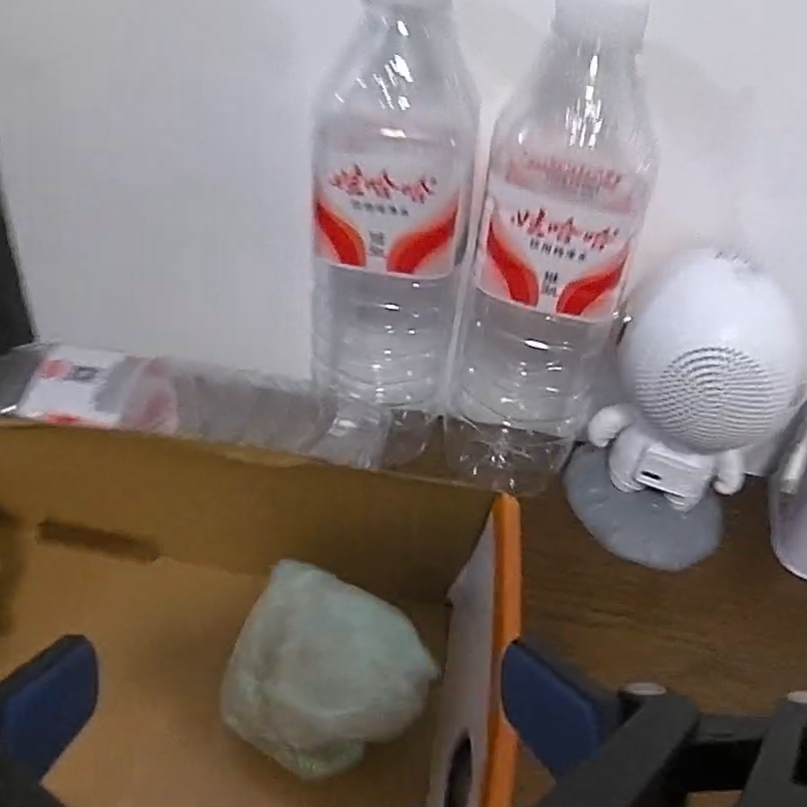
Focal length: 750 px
[request] For someone behind the camera facing the same way, is the white robot speaker on their left-hand side?
[reply] no
[request] If this photo were printed across a two-page spread, which page would the white robot speaker be on, right or left?
[reply] right
